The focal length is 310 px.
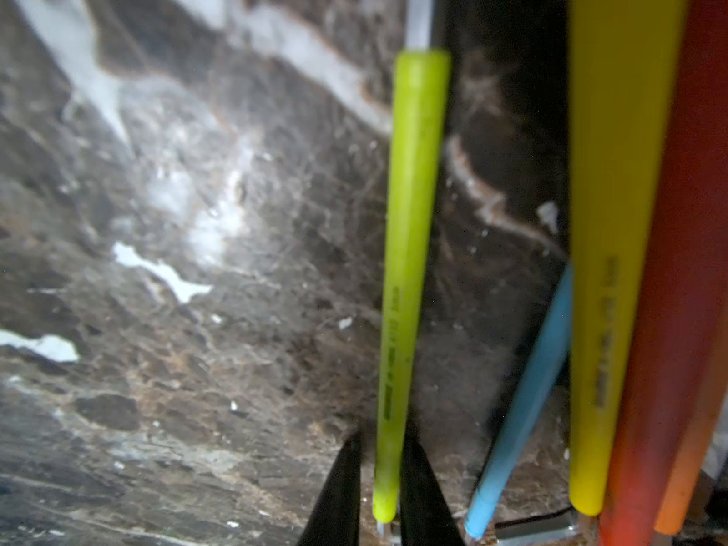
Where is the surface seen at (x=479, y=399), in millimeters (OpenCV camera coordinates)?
(29, 29, 75)

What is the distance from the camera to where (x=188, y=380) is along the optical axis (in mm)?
78

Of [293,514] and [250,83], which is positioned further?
[293,514]

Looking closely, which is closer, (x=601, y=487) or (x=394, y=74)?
(x=394, y=74)

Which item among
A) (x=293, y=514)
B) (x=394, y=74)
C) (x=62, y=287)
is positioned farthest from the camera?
(x=293, y=514)

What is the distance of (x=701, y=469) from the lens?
0.288ft

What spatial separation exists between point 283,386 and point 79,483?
0.301 ft

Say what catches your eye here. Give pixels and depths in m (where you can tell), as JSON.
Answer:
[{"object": "yellow key", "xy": [606, 237]}, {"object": "blue key", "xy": [525, 402], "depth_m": 0.071}, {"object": "lime-green hex key", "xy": [409, 264], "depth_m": 0.053}, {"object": "red-orange key", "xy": [709, 284], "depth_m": 0.045}]

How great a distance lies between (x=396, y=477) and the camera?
8.4 cm

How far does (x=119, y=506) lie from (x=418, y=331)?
0.132 m

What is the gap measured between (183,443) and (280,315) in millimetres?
59

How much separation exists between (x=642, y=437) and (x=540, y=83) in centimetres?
7.2

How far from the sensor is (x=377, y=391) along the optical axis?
75 mm

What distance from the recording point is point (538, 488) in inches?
3.85

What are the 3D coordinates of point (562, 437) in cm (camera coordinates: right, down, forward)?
(5.7, 4.4, 8.4)

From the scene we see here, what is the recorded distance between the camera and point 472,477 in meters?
0.095

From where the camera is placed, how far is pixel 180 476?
10.2 centimetres

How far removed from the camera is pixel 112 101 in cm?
4.7
